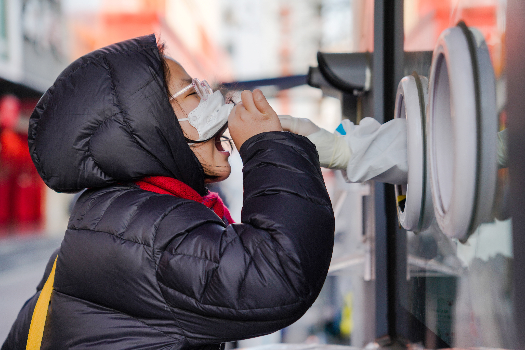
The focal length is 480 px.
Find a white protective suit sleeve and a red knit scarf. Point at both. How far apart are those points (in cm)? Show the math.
White protective suit sleeve: pixel (359, 148), depth: about 78.0 cm
Red knit scarf: pixel (185, 194), depth: about 75.6 cm
Difference across the image: about 28.6 cm
Depth difference = 78.0 - 75.6 = 2.4 cm
Total distance = sqrt(difference across the image^2 + depth difference^2) = sqrt(28.6^2 + 2.4^2) = 28.7 cm
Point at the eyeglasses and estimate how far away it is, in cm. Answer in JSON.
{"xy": [198, 88], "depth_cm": 83.3}
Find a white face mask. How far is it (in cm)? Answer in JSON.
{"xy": [209, 116], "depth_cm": 83.2}
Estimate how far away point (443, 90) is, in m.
0.643
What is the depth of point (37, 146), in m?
0.725
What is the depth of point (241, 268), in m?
0.612
